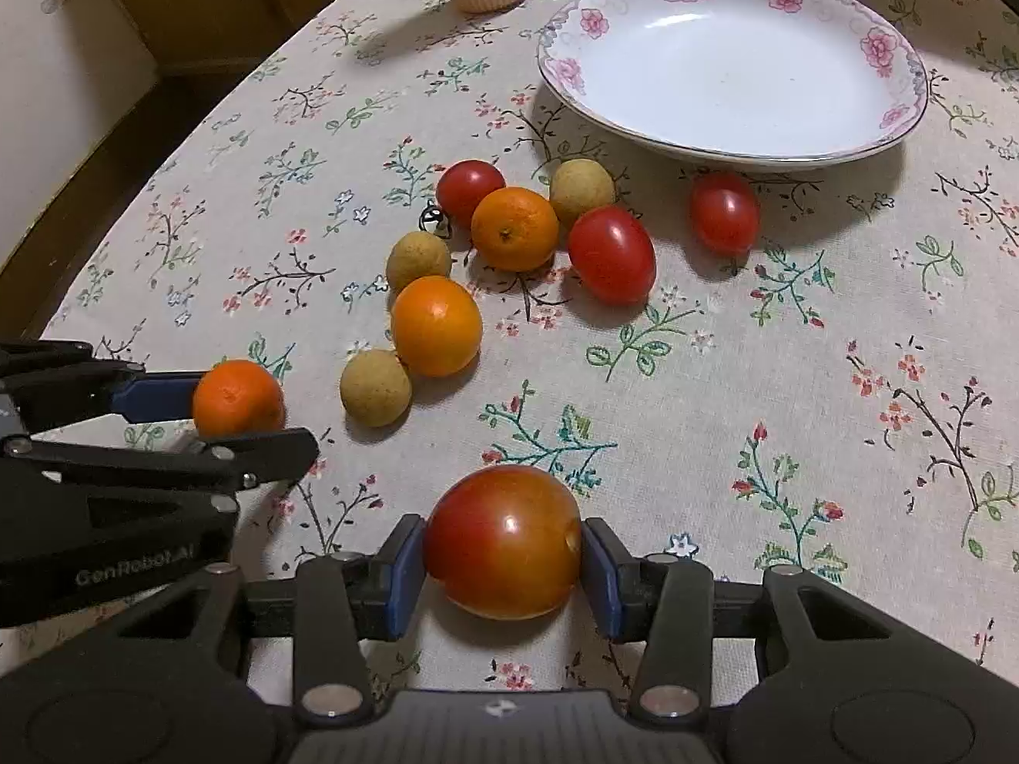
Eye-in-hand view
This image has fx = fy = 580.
**False or true: from the camera, it is false that the red tomato at column 611, row 252 is left of the orange at column 437, row 319?**
true

**If you subtract the horizontal image position of the orange at column 437, row 319 from that of the red tomato at column 611, row 252, measured from the left edge, is the result positive?**
yes

